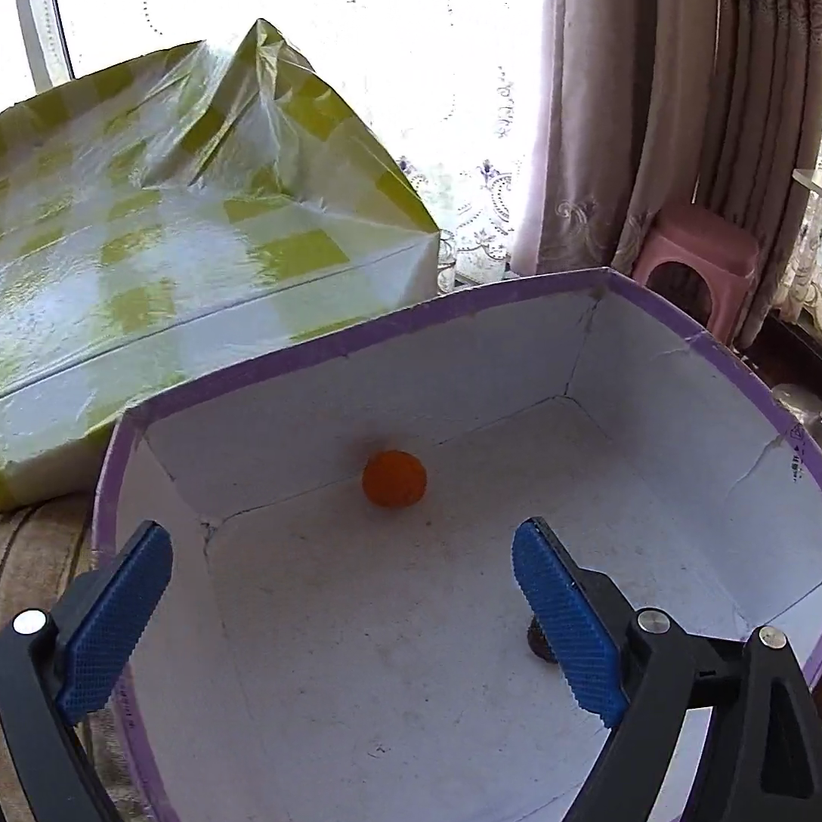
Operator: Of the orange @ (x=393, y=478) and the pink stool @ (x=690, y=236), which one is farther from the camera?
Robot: the pink stool
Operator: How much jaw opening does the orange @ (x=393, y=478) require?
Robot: 38 millimeters
